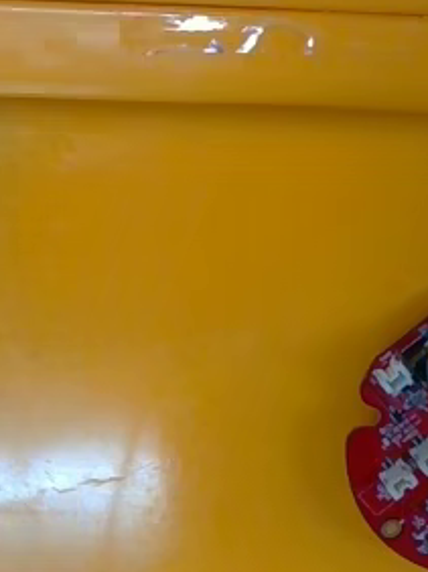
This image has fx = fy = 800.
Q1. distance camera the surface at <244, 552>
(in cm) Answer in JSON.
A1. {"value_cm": 25.0}

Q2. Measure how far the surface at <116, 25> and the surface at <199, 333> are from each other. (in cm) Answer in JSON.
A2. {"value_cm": 10.8}

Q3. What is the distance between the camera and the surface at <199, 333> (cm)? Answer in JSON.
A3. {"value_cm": 22.1}

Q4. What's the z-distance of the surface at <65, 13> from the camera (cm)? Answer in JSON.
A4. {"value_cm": 12.7}

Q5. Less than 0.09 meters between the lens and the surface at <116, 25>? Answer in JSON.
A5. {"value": false}

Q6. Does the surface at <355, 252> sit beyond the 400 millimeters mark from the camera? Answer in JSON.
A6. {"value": false}

